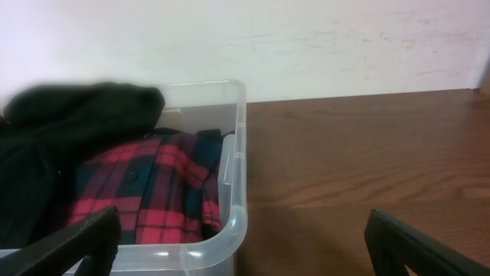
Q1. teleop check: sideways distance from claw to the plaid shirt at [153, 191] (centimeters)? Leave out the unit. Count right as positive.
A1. -7.7

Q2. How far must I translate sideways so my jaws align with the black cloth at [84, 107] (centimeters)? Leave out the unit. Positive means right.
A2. -20.0

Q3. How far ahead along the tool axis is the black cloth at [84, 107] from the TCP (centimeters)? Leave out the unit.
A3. 22.4

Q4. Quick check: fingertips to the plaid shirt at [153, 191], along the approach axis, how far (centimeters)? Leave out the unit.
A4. 10.0

